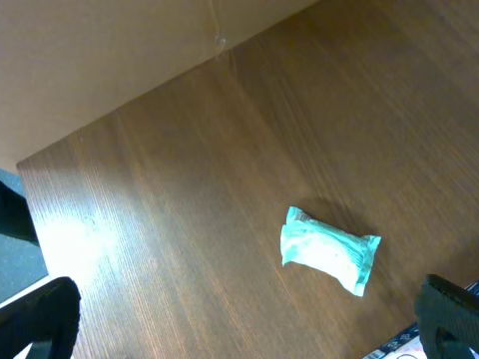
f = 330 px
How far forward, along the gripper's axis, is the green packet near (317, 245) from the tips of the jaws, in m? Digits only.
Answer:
0.244
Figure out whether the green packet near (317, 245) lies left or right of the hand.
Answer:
right
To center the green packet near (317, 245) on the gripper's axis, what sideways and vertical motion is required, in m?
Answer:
right by 0.069, then down by 0.170
